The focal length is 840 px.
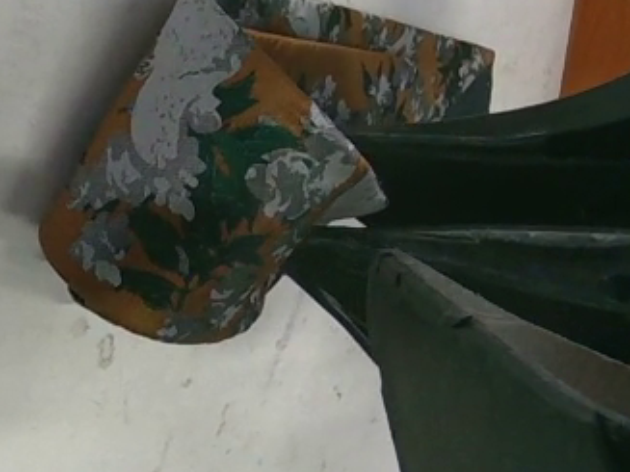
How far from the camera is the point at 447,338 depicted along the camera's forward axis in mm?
114

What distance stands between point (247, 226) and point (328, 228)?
4.4 centimetres

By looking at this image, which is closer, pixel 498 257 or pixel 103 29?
pixel 103 29

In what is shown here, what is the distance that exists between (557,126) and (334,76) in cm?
6.3

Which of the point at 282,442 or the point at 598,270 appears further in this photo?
the point at 282,442

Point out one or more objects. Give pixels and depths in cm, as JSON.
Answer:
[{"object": "roll", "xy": [209, 197], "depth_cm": 17.3}]

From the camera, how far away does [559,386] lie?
0.300 feet

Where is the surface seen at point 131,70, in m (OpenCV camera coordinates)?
(-0.044, -0.040, 0.196)

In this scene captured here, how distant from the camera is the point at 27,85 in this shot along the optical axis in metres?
0.169

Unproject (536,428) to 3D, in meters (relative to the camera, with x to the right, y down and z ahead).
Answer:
(0.021, 0.019, 0.090)

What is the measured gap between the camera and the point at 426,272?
0.132 metres

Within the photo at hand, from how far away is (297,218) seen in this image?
0.182 m

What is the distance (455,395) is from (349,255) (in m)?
0.105

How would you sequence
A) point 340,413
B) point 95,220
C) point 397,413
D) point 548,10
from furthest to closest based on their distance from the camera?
point 548,10
point 340,413
point 95,220
point 397,413

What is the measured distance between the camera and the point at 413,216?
25.7 centimetres

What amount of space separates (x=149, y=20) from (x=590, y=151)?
12.9cm

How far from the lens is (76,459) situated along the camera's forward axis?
0.791 ft

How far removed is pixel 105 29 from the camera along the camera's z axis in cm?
18.3
